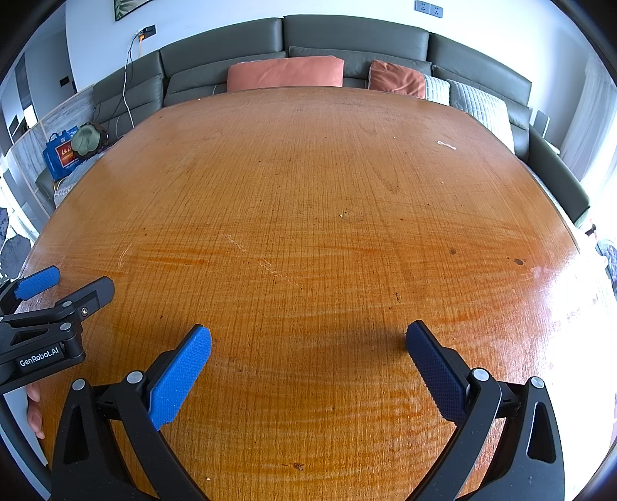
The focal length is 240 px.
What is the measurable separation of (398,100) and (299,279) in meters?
0.43

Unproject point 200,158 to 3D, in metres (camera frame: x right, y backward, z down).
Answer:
(-0.115, -0.216, -0.107)

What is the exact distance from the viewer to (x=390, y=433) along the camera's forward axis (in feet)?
0.26

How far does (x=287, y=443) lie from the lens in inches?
3.12

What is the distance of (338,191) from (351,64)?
112.4 cm

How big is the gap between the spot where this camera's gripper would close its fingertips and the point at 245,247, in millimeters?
62

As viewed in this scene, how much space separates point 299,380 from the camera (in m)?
0.10

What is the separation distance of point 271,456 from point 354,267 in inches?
4.29

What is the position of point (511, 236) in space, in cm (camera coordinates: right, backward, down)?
(18.0, -15.2, -2.0)

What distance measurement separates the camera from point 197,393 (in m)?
0.09

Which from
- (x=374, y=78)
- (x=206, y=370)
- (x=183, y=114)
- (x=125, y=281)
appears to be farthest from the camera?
(x=374, y=78)

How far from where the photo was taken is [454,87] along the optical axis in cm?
74.2

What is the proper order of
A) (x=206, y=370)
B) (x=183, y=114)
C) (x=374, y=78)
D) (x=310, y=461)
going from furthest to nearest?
(x=374, y=78) > (x=183, y=114) > (x=206, y=370) > (x=310, y=461)

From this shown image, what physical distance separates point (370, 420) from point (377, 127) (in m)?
0.30

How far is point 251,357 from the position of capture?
10.4 cm

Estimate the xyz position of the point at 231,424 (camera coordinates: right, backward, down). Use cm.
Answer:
(-3.4, -8.3, 7.4)

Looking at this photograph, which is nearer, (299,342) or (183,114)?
(299,342)

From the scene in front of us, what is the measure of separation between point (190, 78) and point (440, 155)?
4.586ft

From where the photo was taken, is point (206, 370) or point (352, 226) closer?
point (206, 370)

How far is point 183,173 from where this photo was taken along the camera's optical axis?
0.660 ft

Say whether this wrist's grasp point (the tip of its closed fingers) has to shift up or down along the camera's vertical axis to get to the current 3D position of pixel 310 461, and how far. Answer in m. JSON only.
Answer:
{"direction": "down", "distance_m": 0.050}

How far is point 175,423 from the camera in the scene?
0.08 metres

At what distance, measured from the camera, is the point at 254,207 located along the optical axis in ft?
0.54

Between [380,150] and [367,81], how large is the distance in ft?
3.29

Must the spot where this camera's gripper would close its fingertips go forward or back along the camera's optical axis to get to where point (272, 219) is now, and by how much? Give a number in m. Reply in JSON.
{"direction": "forward", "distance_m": 0.029}

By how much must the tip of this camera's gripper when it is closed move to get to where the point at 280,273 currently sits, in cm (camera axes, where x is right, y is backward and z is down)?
(-1.7, -0.3, -2.9)
